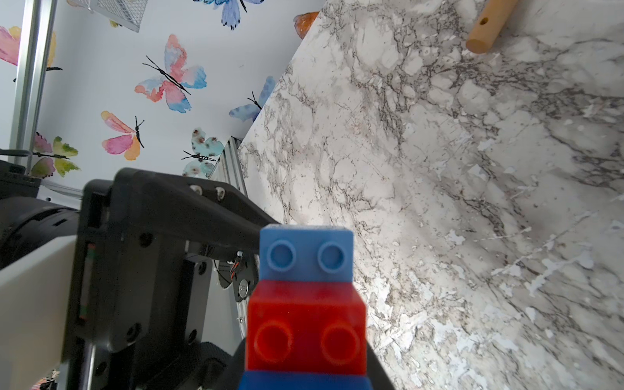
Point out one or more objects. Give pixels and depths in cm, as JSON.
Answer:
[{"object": "red brick", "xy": [305, 327], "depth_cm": 6.6}]

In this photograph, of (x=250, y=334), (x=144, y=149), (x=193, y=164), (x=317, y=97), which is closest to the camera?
(x=250, y=334)

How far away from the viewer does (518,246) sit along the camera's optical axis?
0.214 metres

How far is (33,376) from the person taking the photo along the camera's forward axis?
8.4cm

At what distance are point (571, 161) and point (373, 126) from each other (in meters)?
0.194

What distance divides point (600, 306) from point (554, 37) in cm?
19.9

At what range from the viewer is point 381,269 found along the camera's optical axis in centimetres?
29.1

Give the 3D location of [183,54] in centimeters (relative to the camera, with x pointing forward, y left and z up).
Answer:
(54.0, 27.3, 27.5)

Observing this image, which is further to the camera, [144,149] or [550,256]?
[144,149]

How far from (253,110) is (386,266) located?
1.728 feet

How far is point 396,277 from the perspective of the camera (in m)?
0.277

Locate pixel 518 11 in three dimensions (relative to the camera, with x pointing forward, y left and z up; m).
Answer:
(0.260, -0.191, 0.159)

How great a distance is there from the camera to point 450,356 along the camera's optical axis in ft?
0.742

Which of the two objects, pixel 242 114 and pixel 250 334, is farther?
pixel 242 114

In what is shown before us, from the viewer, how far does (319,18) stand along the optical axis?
51.7 cm

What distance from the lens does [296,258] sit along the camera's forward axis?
0.081 metres

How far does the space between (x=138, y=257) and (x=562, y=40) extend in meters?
0.333

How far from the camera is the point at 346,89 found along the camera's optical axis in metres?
0.408
